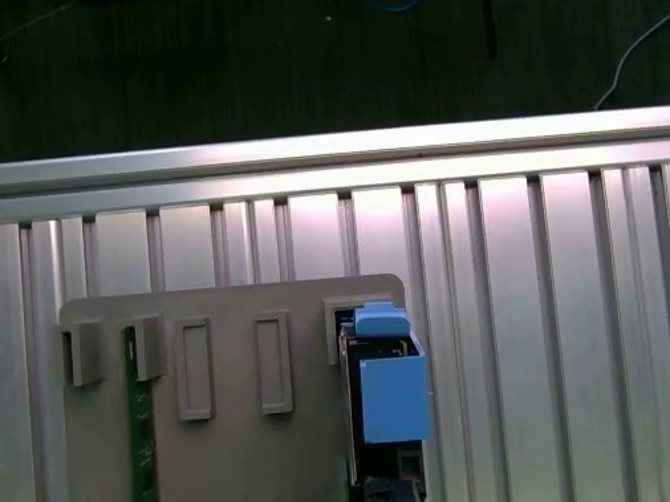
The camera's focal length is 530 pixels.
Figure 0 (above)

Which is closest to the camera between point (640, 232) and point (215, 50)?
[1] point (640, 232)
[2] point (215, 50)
1
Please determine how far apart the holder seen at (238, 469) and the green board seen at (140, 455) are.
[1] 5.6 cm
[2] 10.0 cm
1
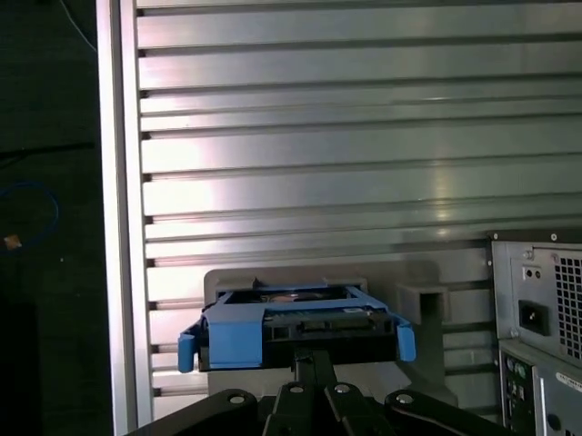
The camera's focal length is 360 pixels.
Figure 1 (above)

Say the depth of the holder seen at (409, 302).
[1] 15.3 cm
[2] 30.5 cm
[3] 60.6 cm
2
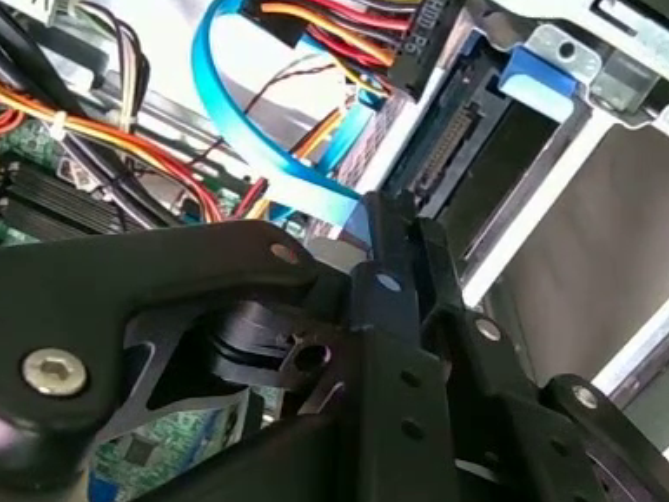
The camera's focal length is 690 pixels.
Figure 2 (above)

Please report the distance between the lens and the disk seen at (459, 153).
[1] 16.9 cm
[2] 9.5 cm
1
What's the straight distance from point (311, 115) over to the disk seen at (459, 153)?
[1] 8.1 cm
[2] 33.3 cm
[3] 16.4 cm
3
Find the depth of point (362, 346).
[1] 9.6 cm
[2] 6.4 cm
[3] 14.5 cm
1
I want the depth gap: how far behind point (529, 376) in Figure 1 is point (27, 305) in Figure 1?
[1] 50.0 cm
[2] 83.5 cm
2
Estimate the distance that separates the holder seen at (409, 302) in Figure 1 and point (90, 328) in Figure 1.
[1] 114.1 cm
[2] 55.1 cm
1
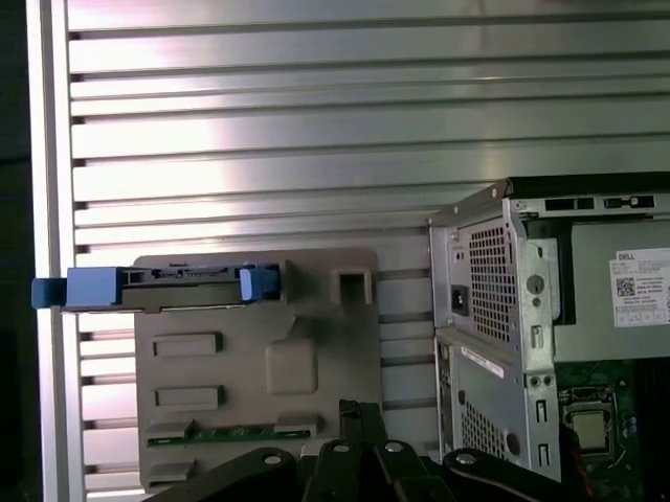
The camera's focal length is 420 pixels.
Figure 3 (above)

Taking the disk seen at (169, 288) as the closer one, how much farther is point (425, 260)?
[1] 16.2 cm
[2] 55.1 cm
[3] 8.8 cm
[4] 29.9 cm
1
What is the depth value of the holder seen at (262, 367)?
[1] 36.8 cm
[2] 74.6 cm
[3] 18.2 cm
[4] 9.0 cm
1
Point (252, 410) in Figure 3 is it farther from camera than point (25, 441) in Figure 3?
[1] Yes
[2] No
2
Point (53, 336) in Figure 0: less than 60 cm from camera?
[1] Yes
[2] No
1
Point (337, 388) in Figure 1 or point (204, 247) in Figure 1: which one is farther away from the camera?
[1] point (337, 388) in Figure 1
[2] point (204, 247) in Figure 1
2
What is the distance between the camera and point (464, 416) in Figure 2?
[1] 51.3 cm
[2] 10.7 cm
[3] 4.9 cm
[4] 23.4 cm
2
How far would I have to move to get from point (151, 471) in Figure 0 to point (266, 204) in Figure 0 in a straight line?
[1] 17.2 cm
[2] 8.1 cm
1
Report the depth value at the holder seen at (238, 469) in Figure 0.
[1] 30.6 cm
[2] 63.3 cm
1
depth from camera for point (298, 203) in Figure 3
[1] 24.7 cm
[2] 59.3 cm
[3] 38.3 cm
3
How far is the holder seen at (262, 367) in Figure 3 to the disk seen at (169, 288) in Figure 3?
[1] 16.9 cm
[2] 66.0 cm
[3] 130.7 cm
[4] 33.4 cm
1
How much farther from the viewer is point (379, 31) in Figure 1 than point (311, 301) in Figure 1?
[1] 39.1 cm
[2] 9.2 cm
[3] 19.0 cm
2
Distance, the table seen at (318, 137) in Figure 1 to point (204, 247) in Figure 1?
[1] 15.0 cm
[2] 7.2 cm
1
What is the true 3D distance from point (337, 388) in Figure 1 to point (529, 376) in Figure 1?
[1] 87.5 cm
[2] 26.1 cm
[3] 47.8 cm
2
